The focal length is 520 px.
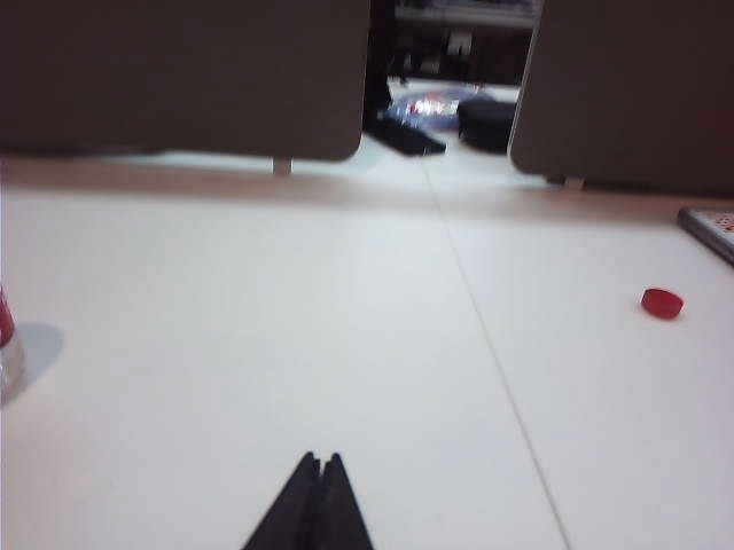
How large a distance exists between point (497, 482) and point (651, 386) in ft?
0.528

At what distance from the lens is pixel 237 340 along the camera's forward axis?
392 millimetres

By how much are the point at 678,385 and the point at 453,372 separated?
166 millimetres

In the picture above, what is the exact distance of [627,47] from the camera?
614mm

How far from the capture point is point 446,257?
0.533 meters

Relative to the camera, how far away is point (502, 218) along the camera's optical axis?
629 millimetres

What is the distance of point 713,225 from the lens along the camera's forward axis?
0.613 metres

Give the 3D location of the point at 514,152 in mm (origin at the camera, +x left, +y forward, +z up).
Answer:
(-186, 689, 159)

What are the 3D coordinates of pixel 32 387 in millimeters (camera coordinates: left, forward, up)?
(219, 336, -74)

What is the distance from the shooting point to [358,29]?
599mm

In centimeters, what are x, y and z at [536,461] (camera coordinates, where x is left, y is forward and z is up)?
(-9.8, 31.4, -11.3)

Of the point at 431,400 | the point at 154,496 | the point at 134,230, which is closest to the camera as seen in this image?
the point at 154,496

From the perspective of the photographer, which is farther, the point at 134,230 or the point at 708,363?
the point at 134,230

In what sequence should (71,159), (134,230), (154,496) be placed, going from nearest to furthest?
(154,496)
(134,230)
(71,159)

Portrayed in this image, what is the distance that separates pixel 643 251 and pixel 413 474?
416 millimetres

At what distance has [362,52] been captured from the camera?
0.613m

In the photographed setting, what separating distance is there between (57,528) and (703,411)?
398 mm

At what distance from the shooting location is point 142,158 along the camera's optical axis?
0.707m

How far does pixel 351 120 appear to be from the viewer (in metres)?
0.658

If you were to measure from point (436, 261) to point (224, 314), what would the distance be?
0.703ft

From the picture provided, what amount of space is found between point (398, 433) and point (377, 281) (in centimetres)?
18.1

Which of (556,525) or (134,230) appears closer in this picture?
(556,525)

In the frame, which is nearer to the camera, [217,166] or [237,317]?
[237,317]
